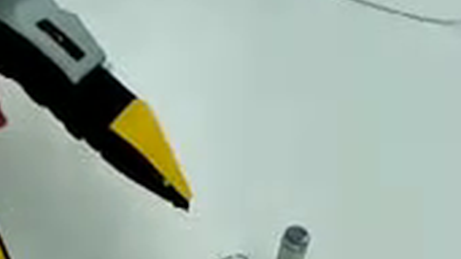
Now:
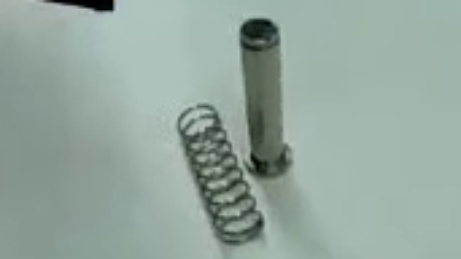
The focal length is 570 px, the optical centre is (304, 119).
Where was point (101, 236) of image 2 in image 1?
out of view
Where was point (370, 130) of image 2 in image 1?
out of view
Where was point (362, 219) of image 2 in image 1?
out of view
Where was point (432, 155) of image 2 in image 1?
out of view
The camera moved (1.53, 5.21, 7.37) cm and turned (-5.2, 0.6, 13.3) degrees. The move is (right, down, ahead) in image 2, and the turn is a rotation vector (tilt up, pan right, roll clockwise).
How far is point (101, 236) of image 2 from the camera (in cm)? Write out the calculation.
Same point in image 1: out of view, so can't triangulate
Estimated depth ≈ 17.6 cm
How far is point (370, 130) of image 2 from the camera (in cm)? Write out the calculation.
Same point in image 1: out of view, so can't triangulate
Estimated depth ≈ 21.0 cm
